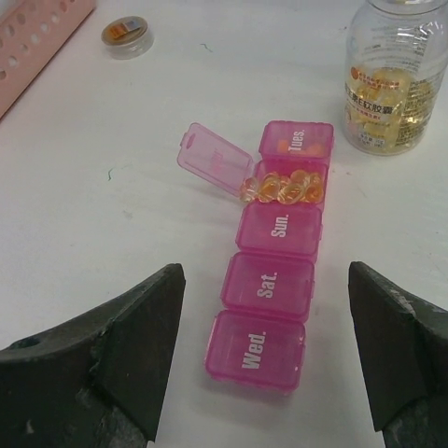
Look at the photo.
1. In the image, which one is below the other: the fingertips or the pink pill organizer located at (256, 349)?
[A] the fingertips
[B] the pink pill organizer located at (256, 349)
[B]
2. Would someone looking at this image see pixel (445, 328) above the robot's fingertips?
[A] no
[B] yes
[A]
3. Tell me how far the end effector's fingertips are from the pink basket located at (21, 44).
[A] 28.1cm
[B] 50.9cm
[A]
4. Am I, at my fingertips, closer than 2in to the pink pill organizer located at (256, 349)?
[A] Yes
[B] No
[A]
